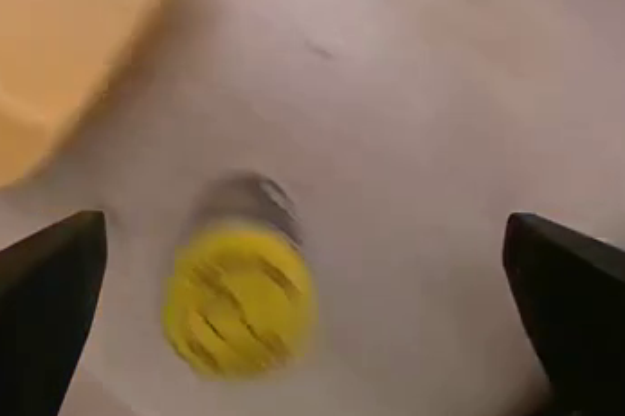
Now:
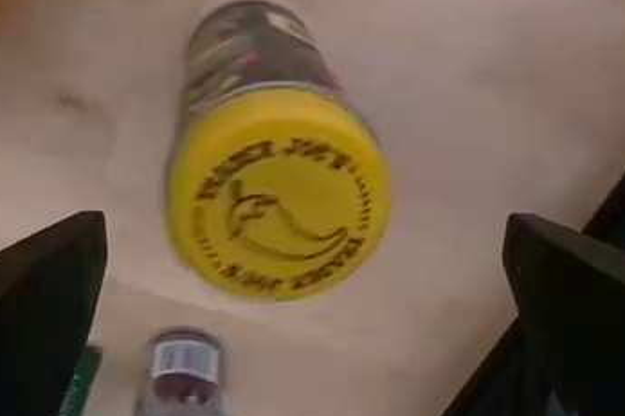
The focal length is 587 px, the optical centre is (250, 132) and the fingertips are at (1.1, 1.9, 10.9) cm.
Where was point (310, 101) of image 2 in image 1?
[277, 237]
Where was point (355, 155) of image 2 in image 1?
[295, 281]
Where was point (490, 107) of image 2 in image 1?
[425, 314]
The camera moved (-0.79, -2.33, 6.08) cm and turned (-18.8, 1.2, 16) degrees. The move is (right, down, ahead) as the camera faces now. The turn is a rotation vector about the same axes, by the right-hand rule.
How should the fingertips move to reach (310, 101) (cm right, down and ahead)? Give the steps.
Same point in image 1: (277, 237)
Lens distortion: small
With the camera's turn undone = (277, 237) rotated by (18.8, -1.2, -16) degrees = (266, 35)
Disparity in y = 35 − 101 = -66 px
Pixels from centre = 35 − 132 = -97 px
Depth = (focal length × move down − pixels from centre × move ahead) / disparity = (587 × (-2.33) − (-97) × 6.08) / (-66) = (-1367.71 − (-589.76)) / (-66) = -777.95 / (-66) = 11.8 cm
Right of the camera = (x − centre x) × depth / focal length = (310 − 250) × 11.8 / 587 = 1.2 cm
Down from the camera = (y − centre y) × depth / focal length = (101 − 132) × 11.8 / 587 = -0.6 cm
From the fingertips = (right, down, depth) − fingertips = (1.2, -0.6, 11.8) − (1.1, 1.9, 10.9) = (0.1, -2.5, 0.9) cm
Between the fingers? no
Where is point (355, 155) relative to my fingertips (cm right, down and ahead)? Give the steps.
Same point in image 1: (295, 281)
Lens distortion: small
With the camera's turn undone = (295, 281) rotated by (18.8, -1.2, -16) degrees = (294, 72)
Disparity in y = 72 − 155 = -83 px
Pixels from centre = 72 − 132 = -60 px
Depth = (focal length × move down − pixels from centre × move ahead) / disparity = (587 × (-2.33) − (-60) × 6.08) / (-83) = (-1367.71 − (-364.8)) / (-83) = -1002.91 / (-83) = 12.1 cm
Right of the camera = (x − centre x) × depth / focal length = (355 − 250) × 12.1 / 587 = 2.2 cm
Down from the camera = (y − centre y) × depth / focal length = (155 − 132) × 12.1 / 587 = 0.5 cm
From the fingertips = (right, down, depth) − fingertips = (2.2, 0.5, 12.1) − (1.1, 1.9, 10.9) = (1.1, -1.4, 1.2) cm
Between the fingers? maybe
